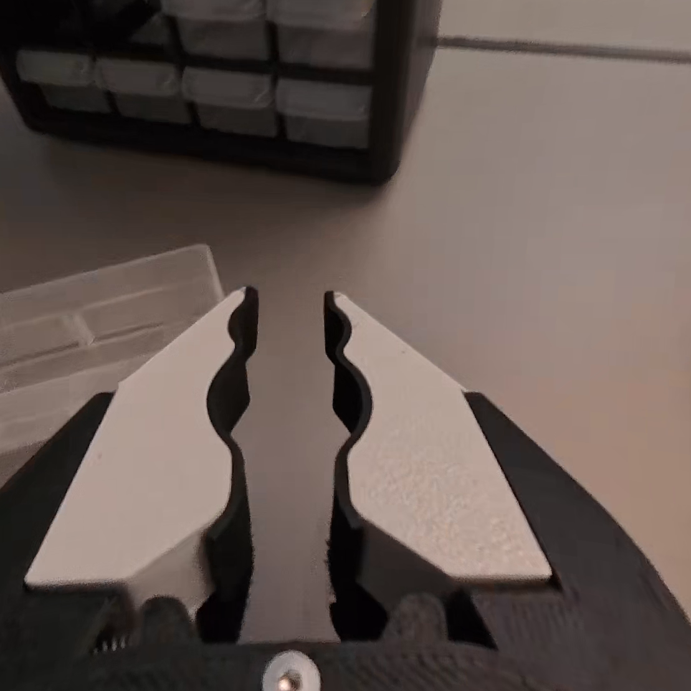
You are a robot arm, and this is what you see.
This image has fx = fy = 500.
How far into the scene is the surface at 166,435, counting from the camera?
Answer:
The depth is 8.3 cm.
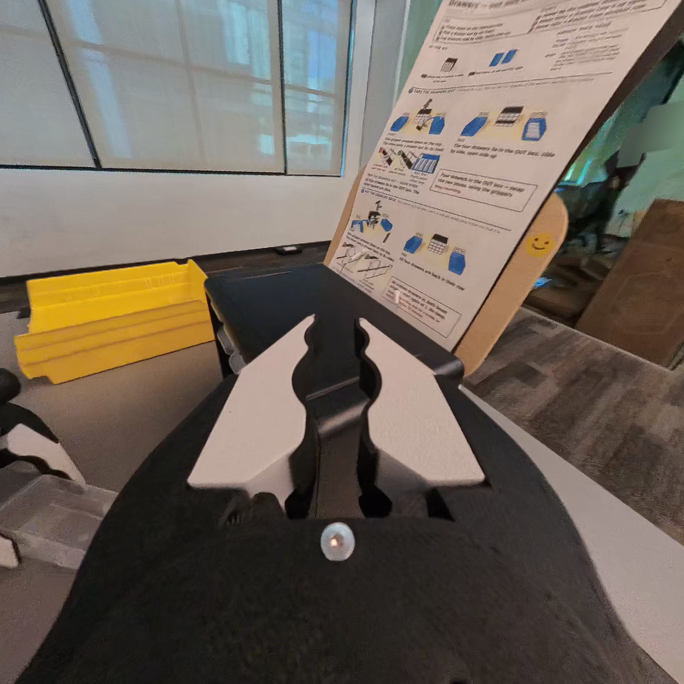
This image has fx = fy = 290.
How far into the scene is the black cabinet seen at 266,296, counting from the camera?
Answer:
The depth is 31.4 cm.
